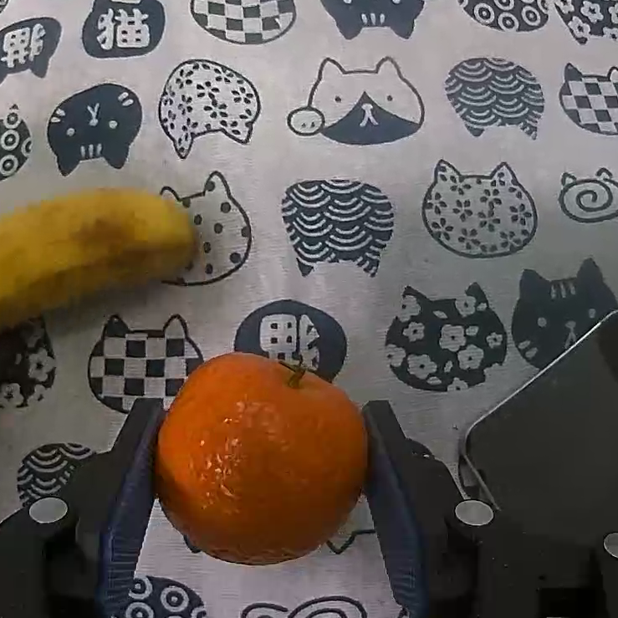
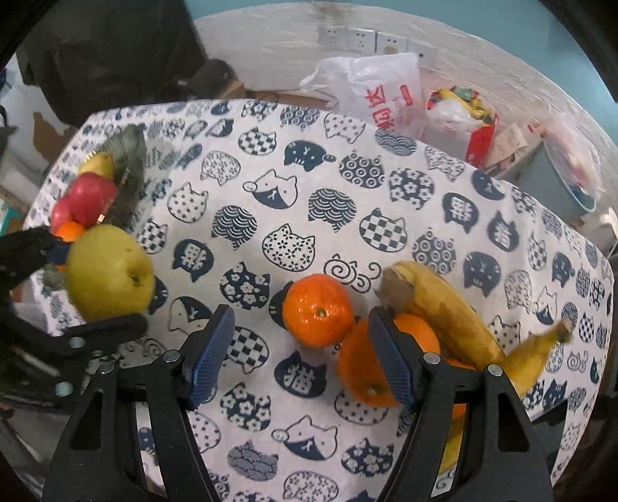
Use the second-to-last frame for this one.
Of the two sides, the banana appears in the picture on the left.
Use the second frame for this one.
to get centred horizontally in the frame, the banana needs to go left.
